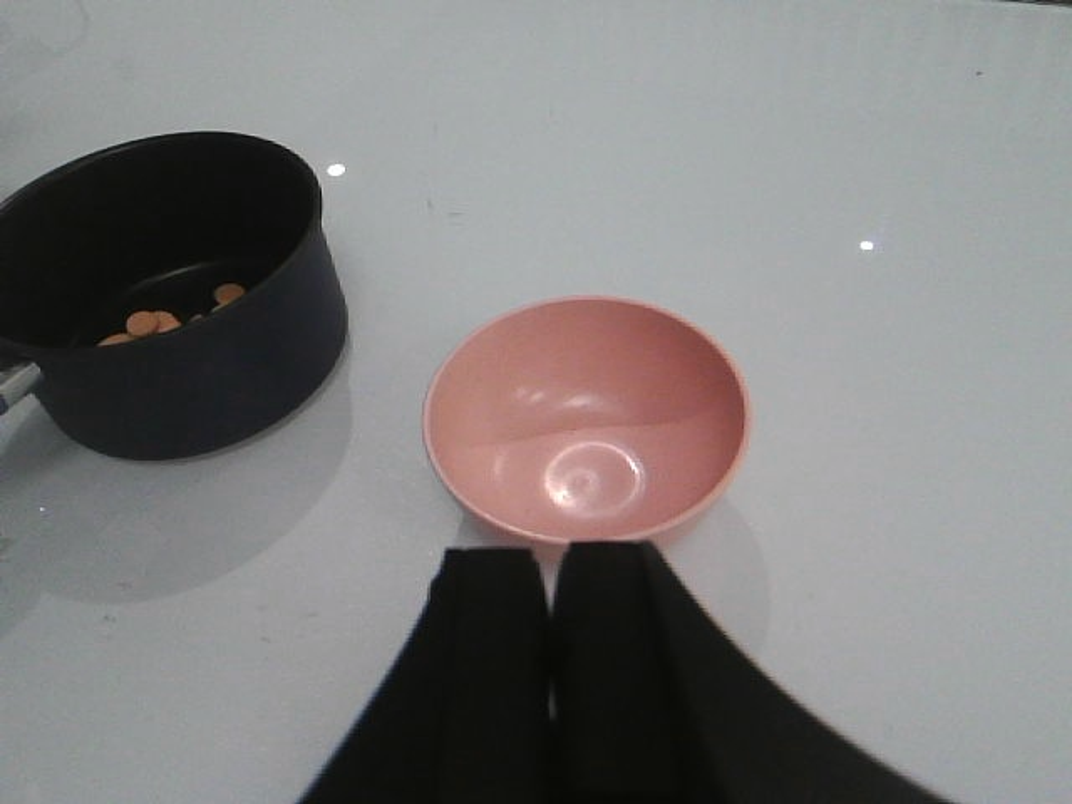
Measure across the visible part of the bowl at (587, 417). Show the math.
Physical size ≈ 13.8 cm
Edges: (424, 419), (749, 419)
Size in pixels = 749 - 424 = 325 px
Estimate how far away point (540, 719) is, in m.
0.08
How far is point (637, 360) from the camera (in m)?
0.40
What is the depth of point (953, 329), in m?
0.44
